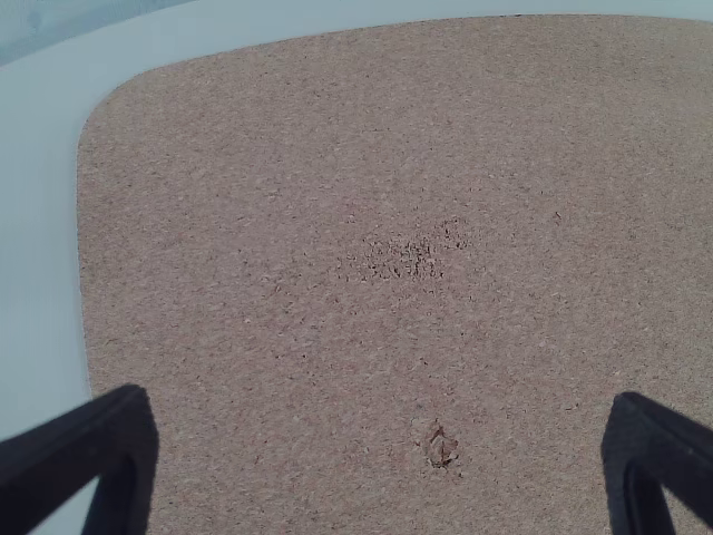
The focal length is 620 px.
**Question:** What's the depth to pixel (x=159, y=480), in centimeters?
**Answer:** 19.3 centimeters

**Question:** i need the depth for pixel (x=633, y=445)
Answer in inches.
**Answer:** 3.3 inches

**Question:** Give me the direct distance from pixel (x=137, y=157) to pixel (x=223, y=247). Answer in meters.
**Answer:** 0.060 meters

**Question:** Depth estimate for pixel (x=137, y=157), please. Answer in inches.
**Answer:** 9.3 inches

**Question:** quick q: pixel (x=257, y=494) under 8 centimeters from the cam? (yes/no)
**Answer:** No

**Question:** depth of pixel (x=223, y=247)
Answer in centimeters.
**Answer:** 22.5 centimeters

